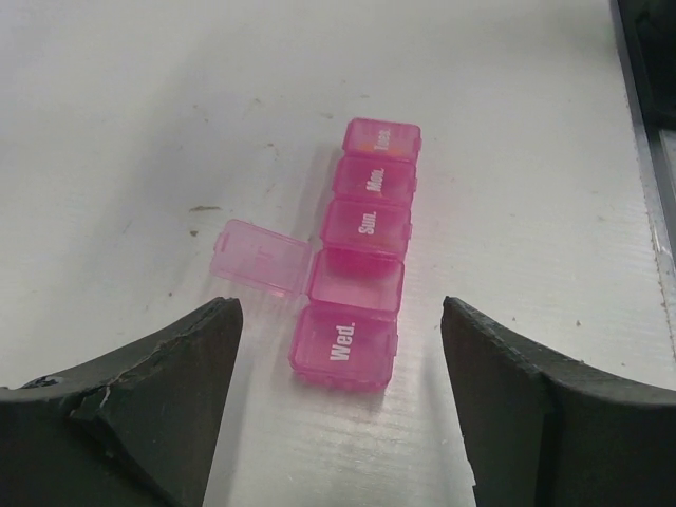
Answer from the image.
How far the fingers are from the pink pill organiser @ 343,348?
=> The pink pill organiser @ 343,348 is 1.7 cm away.
